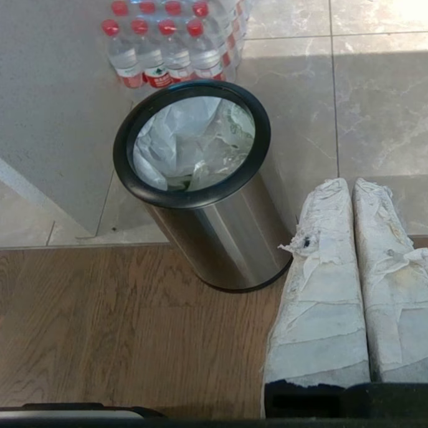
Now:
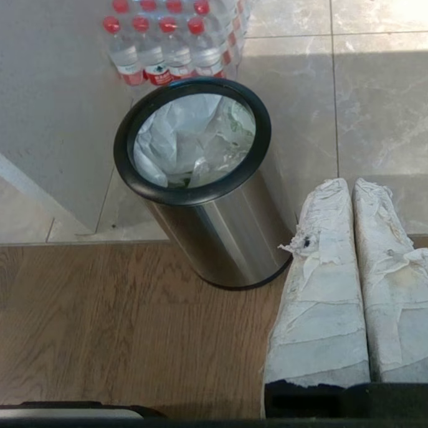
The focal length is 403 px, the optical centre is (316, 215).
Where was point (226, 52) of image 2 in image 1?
[225, 54]
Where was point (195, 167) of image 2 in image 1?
[195, 170]
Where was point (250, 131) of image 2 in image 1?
[249, 133]
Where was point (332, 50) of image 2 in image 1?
[331, 51]
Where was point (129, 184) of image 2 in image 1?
[129, 187]
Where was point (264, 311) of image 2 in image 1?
[265, 313]
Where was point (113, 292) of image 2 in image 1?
[113, 295]
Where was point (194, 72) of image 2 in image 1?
[193, 74]
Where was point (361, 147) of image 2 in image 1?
[361, 148]
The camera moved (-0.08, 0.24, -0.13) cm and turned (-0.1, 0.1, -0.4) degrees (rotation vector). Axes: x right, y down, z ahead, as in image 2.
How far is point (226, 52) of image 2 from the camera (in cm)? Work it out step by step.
Match in image 1: (225, 54)
Lens distortion: small
Corrected for the turn = (225, 54) rotated by (0.1, -0.1, 0.4) degrees = (225, 52)
Disparity in x = 225 − 226 = -1 px, too small to triangulate
Estimated depth ≈ 93.8 cm
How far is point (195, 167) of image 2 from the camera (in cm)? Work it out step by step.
Match in image 1: (195, 170)
Lens distortion: small
Corrected for the turn = (195, 170) rotated by (0.1, -0.1, 0.4) degrees = (195, 168)
Disparity in y = 168 − 167 = 1 px, too small to triangulate
Estimated depth ≈ 56.6 cm
